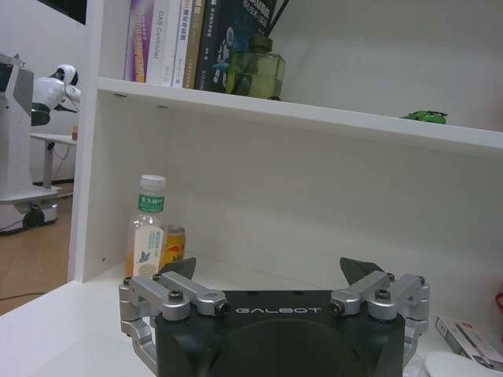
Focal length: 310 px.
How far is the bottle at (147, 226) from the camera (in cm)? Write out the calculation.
Real size ~ 5.7 cm
Edges: (129, 224), (165, 228)
Size in pixels = sqrt((165 - 129)**2 + (228 - 224)**2) = 36 px
Depth = focal length * real size / size in pixels = 310 * 5.7 / 36 = 49.1 cm
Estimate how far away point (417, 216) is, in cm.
60.5
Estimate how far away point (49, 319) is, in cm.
43.0
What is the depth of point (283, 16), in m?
0.622
